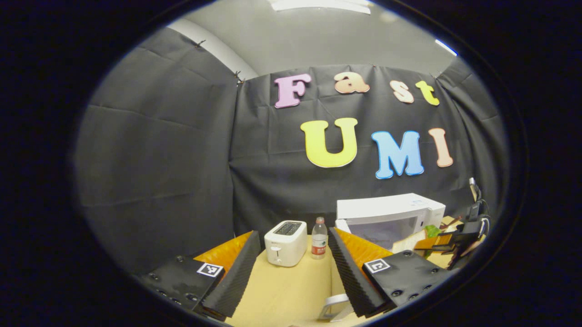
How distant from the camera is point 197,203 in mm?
650

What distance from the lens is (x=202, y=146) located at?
2.435 feet

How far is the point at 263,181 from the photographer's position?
884 millimetres

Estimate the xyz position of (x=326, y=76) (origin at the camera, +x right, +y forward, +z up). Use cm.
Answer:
(27.9, 93.3, 80.8)

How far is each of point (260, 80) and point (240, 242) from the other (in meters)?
1.376

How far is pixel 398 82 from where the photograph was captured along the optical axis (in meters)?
0.751

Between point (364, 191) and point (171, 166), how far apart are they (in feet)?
3.459

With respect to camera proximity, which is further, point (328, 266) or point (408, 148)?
point (408, 148)

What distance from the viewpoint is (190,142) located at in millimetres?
670

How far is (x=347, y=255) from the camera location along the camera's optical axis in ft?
0.276

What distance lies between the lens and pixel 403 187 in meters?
0.683

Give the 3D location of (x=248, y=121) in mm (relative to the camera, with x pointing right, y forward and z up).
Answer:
(-309, 974, 361)

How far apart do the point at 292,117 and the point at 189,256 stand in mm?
1166

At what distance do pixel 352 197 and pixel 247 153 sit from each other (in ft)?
2.383

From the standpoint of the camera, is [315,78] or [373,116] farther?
[315,78]

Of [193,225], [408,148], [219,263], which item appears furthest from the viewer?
[408,148]

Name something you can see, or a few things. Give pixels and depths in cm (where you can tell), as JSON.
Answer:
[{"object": "water bottle", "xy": [319, 238]}, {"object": "microwave", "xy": [391, 209], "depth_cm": 42.4}, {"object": "white toaster", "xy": [285, 243], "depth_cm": 46.4}, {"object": "sandwich", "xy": [431, 232]}]

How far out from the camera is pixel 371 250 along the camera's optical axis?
84 millimetres
